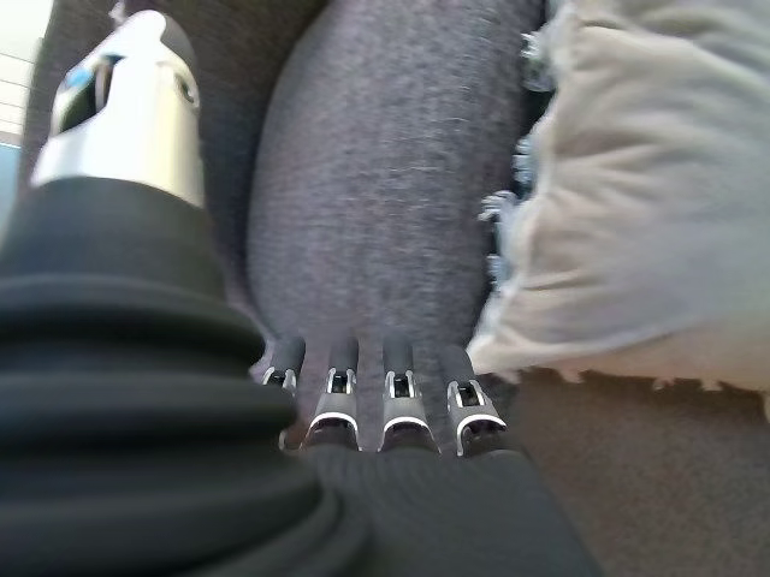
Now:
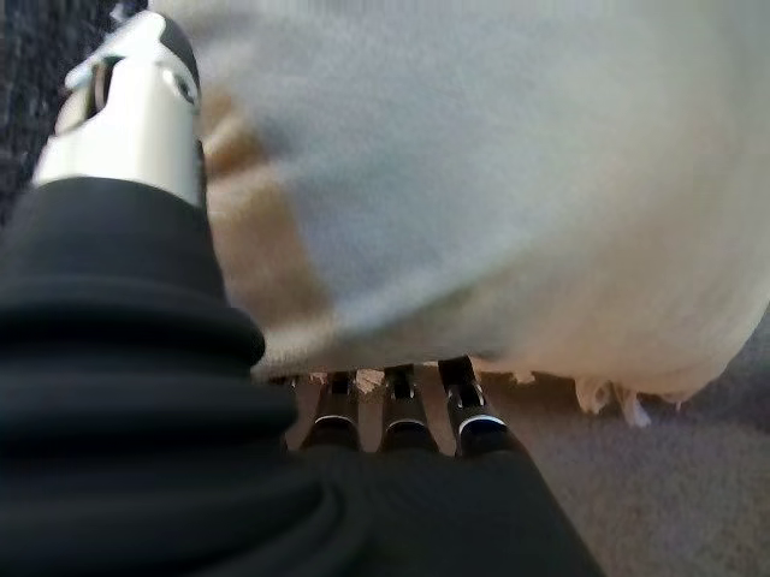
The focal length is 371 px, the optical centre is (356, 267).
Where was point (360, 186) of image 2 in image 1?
[606, 279]
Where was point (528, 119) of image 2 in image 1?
[698, 253]
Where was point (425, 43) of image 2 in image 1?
[643, 223]
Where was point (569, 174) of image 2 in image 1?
[721, 277]
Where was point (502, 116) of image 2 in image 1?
[683, 252]
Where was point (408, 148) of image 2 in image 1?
[632, 264]
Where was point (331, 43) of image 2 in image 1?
[597, 224]
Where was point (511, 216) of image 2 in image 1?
[687, 295]
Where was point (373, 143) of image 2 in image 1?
[614, 262]
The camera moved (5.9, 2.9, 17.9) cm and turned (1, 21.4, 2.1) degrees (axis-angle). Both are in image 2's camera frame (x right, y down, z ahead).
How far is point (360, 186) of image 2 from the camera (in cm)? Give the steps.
Match in image 1: (606, 279)
Lens distortion: small
With the camera's turn undone = (606, 279) rotated by (-1, -21.4, -2.1) degrees = (439, 278)
Disparity in y = 278 - 186 = 92 px
Pixels from centre = 278 - 267 = 11 px
Depth = (focal length · move down - pixels from centre · move ahead) / disparity = (371 · 2.9 - 11 · 17.9) / 92 = (1075.9 - 196.9) / 92 = 879 / 92 = 9.6 cm
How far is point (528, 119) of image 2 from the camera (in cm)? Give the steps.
Match in image 1: (698, 253)
Lens distortion: too large to triangulate
Depth ≈ 9.9 cm
